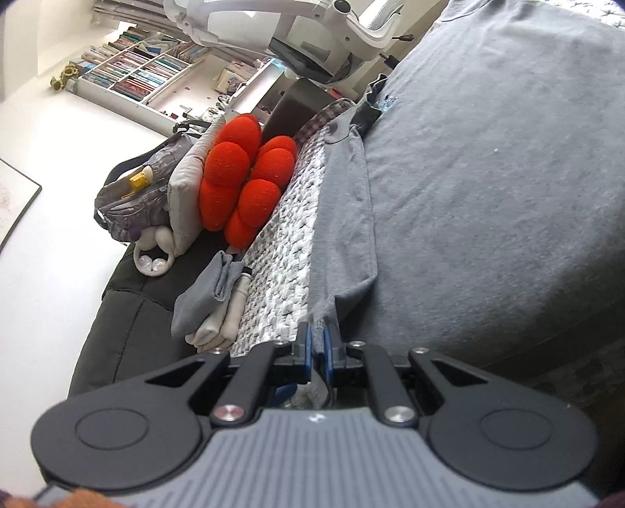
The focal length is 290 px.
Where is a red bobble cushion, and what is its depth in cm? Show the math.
Position in the image: (259, 198)
Endpoints: (245, 222), (268, 181)
Size in pixels = sqrt((268 - 245)^2 + (222 - 181)^2) = 47 px
Actual size: about 12.7 cm
Depth = focal length * actual size / size in pixels = 290 * 12.7 / 47 = 78.4 cm
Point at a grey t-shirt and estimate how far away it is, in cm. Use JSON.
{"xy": [469, 233], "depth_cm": 16.1}
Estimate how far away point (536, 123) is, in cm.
13.0
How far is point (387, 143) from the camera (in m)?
0.315
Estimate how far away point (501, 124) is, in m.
0.159
